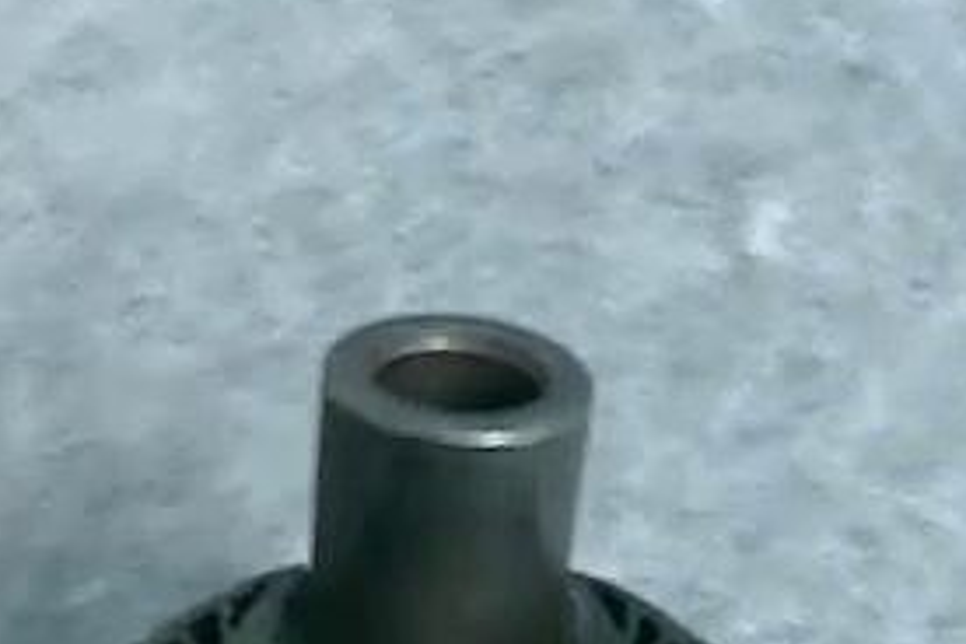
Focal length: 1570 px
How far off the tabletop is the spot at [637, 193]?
Approximately 0 millimeters.
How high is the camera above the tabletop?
Approximately 194 millimeters.
